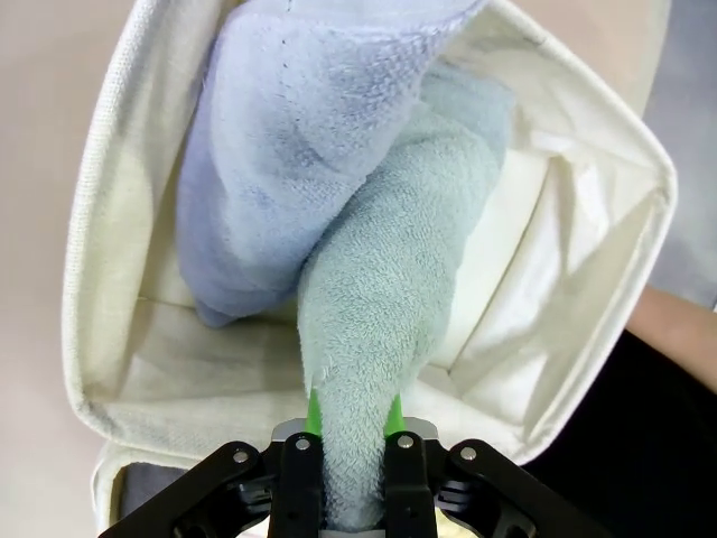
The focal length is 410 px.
[INFO] the teal cone towel at [387, 304] depth value: 5.5 in
[INFO] the spot at [374, 26]-to-spot at [521, 238] depth gap: 8.5 in
[INFO] the light blue cone towel at [286, 147] observed depth: 4.9 in
[INFO] the spot at [100, 82] observed depth: 7.8 in
